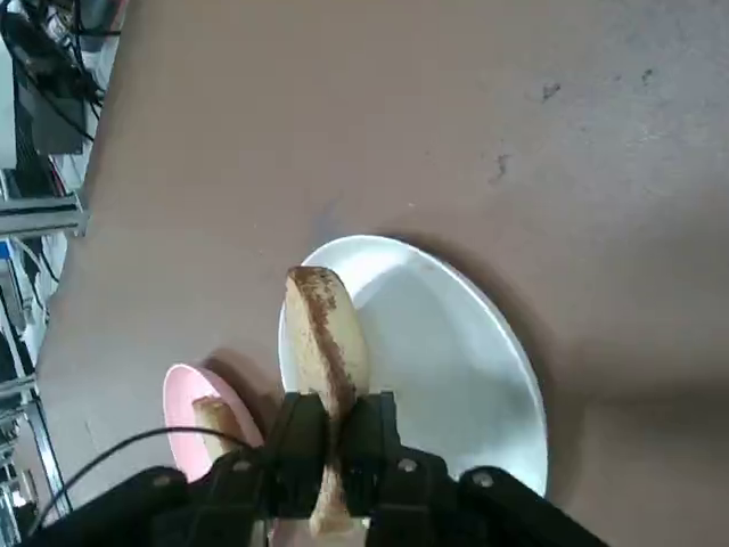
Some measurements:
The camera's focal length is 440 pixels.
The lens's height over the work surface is 179 millimetres.
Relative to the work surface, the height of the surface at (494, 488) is 104 millimetres.
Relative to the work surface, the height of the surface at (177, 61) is 0 millimetres.
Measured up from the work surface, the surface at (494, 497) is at 106 millimetres.
